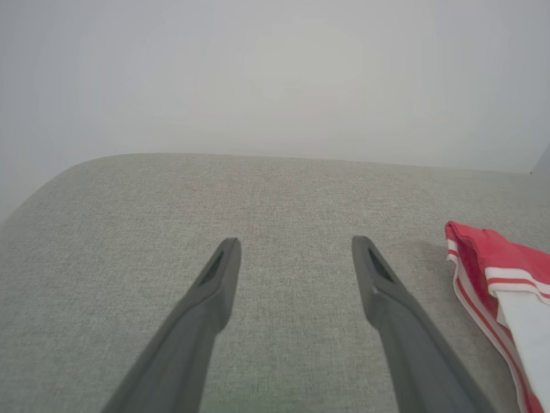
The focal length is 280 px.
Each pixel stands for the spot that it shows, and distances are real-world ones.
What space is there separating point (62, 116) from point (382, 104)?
24.38 inches

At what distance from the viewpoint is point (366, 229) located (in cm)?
25.8

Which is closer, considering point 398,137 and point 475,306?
point 475,306

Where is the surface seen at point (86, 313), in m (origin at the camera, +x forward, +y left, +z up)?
(0.204, 0.132, -0.075)

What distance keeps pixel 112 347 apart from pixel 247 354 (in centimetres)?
8.7

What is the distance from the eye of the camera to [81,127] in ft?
1.848

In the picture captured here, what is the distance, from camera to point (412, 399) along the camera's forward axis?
0.186 feet

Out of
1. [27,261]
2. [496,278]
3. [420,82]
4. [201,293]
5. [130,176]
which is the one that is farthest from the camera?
[420,82]

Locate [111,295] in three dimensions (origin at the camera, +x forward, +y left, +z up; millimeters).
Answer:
(214, 121, -66)

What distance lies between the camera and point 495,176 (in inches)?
13.92

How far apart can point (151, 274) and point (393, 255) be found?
200 millimetres

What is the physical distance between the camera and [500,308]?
154mm

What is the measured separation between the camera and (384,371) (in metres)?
0.165

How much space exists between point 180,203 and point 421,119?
1.595 ft

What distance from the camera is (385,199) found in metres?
0.298

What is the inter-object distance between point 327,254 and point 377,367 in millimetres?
92

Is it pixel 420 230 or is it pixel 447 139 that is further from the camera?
pixel 447 139

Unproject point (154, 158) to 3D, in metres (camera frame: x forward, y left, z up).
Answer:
(0.390, 0.165, 0.067)

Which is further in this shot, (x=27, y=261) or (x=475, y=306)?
(x=27, y=261)

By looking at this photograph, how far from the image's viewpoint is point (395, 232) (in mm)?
255

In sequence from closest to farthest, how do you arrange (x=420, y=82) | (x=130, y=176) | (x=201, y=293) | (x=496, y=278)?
(x=201, y=293)
(x=496, y=278)
(x=130, y=176)
(x=420, y=82)

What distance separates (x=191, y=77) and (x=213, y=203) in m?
0.312

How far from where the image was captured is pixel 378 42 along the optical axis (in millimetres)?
443
